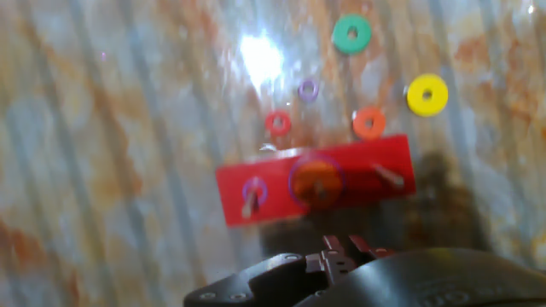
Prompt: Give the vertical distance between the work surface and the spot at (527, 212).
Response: about 0.0 cm

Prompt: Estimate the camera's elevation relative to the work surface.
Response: about 36.3 cm

